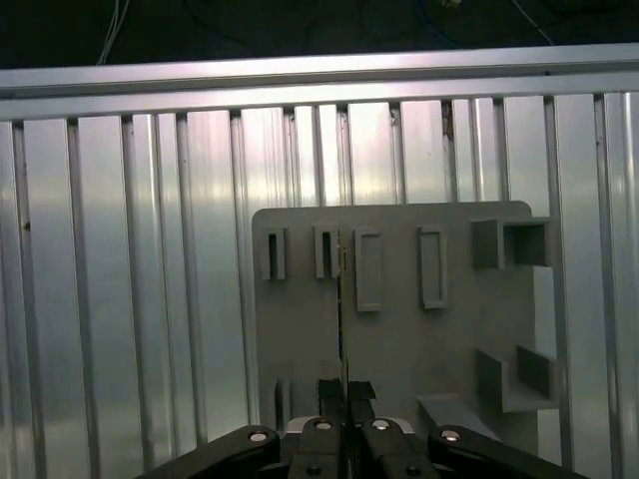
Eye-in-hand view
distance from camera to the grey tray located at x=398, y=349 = 28.8 centimetres
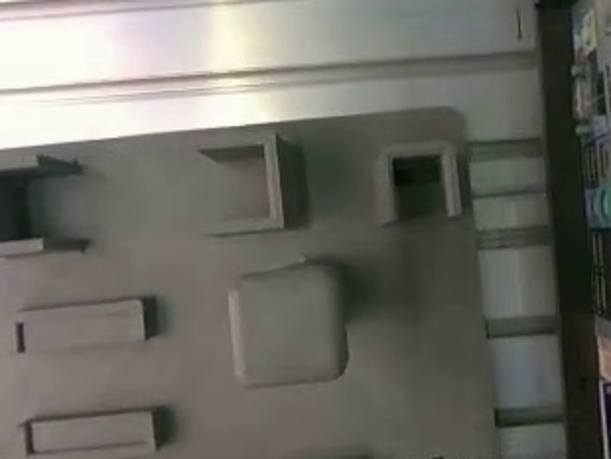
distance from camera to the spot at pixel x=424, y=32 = 34.2 centimetres
